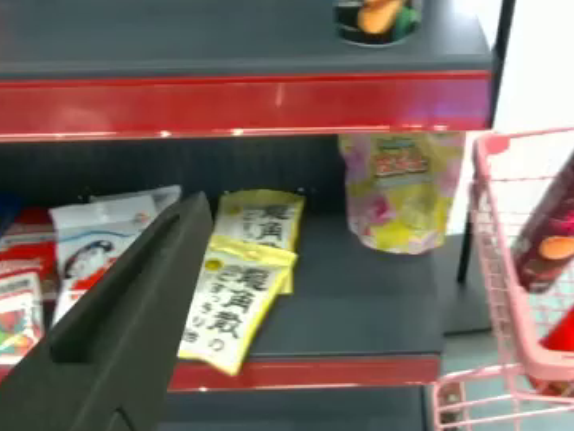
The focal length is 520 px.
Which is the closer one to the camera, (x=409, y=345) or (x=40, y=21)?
(x=40, y=21)

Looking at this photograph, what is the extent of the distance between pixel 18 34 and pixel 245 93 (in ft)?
0.625

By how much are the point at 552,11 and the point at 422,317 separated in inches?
83.90

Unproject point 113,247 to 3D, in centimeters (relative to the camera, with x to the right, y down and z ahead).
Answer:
(-23.4, 4.5, 76.7)

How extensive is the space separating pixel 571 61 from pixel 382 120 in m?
2.034

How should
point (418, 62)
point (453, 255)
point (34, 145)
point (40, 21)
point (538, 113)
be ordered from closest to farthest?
point (418, 62)
point (40, 21)
point (34, 145)
point (453, 255)
point (538, 113)

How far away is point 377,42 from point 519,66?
6.251ft

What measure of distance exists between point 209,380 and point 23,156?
45.5 cm

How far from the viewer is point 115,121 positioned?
0.383 meters

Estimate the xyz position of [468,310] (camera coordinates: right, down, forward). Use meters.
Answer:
(0.443, 0.234, 1.223)

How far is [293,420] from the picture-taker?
3.236ft

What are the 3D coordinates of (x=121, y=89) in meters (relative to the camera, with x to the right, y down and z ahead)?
(-0.108, -0.084, 0.375)

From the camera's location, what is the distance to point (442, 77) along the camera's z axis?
1.119 feet

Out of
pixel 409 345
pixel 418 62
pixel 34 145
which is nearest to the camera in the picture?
pixel 418 62

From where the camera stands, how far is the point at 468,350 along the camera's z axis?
1184 mm

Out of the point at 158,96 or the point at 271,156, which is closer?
the point at 158,96

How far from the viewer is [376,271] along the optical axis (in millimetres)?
731

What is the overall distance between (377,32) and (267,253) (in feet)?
1.454

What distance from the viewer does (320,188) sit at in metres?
0.829

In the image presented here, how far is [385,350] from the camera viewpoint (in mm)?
648

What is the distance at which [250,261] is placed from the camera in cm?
74.8

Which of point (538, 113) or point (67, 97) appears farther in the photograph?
point (538, 113)

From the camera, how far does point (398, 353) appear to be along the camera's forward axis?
0.643 metres
